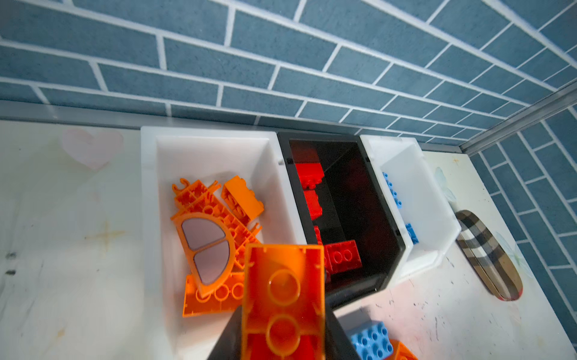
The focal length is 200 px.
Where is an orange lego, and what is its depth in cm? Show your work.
Position in the image: (283, 301)
Opposite edges: (243, 301), (324, 302)
Size in pixels = √((324 - 243)² + (302 - 301)²) = 81 px
Actual size ≈ 3.1 cm
Distance from the camera = focal length × actual size / size in pixels = 200 × 3.1 / 81 = 7.7 cm
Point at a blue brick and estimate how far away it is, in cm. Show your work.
Position in the image: (259, 36)
Opposite edges: (234, 28), (327, 60)
Size in pixels = √((327 - 234)² + (60 - 28)²) = 98 px
Actual size ≈ 11.4 cm
Distance from the camera = focal length × actual size / size in pixels = 200 × 11.4 / 98 = 23.3 cm
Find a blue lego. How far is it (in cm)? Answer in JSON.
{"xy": [369, 336], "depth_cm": 23.1}
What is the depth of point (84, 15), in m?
0.171
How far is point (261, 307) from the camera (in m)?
0.077
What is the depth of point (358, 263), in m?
0.256
